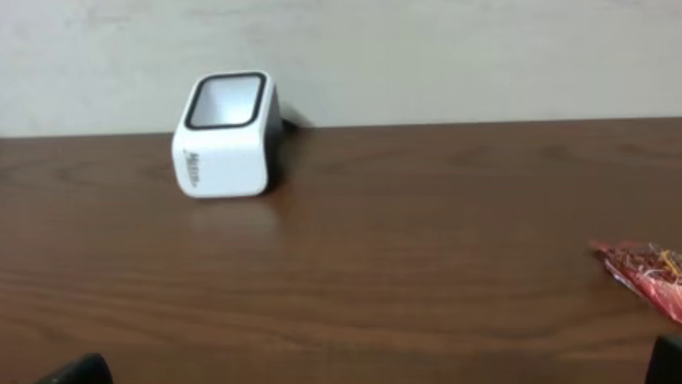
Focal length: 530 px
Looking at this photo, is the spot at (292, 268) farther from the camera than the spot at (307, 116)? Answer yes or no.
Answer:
No.
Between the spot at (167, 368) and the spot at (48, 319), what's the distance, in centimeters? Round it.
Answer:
12
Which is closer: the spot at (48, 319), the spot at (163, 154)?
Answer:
spot at (48, 319)
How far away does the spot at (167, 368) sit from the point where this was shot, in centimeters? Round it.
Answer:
33
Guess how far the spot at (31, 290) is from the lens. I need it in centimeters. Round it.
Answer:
42
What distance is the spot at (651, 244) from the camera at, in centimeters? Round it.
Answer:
37
